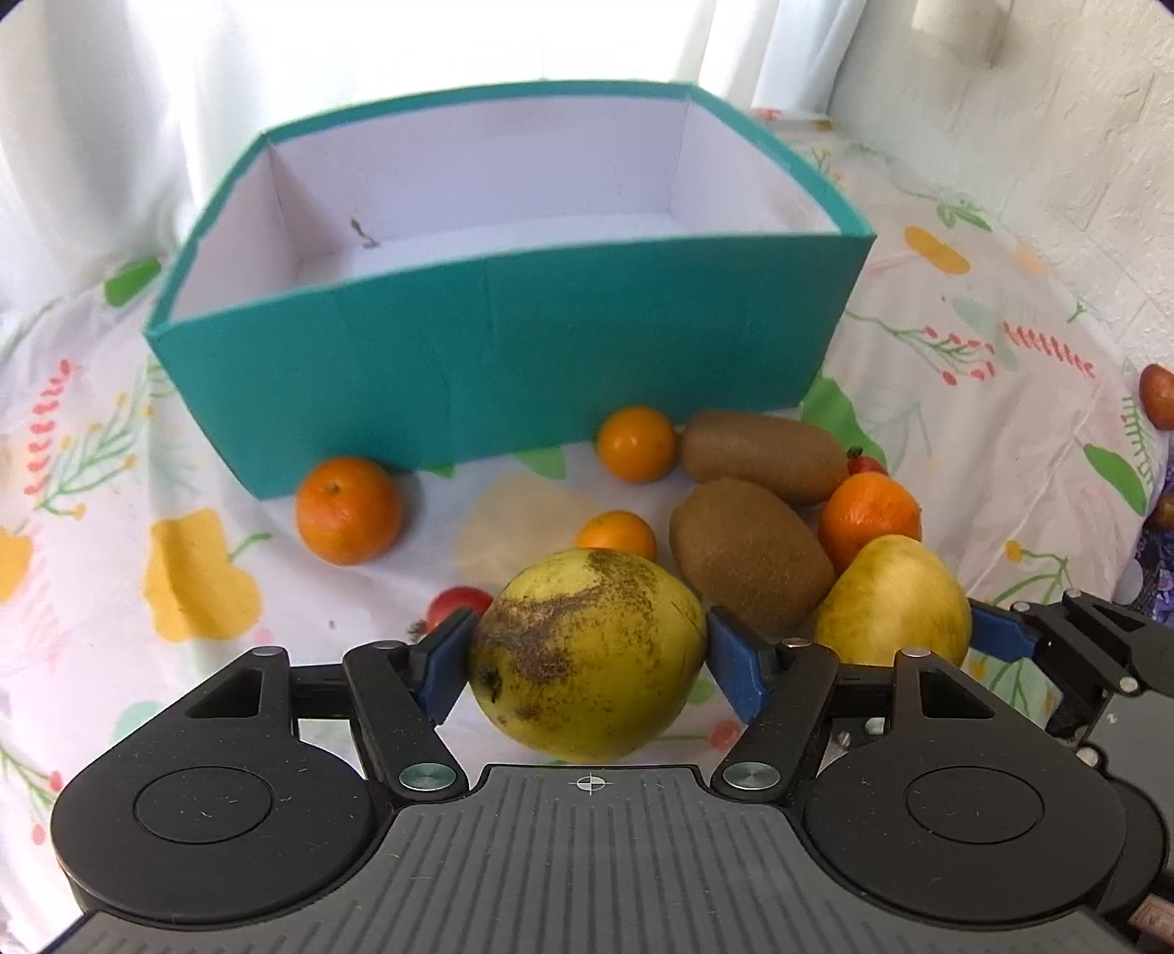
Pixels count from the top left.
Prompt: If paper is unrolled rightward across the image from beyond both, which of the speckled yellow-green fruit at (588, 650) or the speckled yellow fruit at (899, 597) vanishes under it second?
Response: The speckled yellow fruit.

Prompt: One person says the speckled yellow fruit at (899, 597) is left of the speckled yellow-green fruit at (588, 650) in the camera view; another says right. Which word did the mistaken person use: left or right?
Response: Left.

